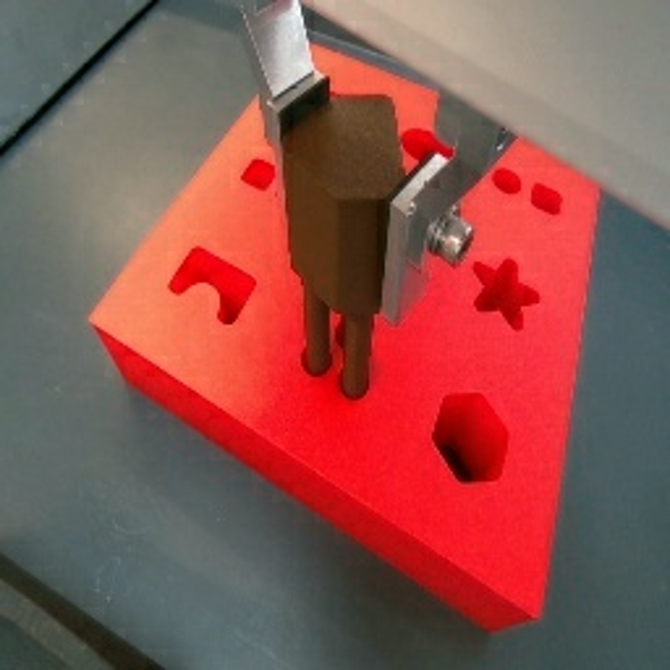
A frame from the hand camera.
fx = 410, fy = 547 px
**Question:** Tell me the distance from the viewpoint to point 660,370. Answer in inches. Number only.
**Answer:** 10.4

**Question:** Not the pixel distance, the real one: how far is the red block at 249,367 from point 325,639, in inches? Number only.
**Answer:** 4.1

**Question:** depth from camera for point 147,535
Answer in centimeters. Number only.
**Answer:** 21.0

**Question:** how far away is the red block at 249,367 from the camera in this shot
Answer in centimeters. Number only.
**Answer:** 19.6

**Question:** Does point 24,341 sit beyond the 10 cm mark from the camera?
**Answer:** Yep.

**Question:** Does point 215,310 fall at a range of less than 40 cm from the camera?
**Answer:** Yep.

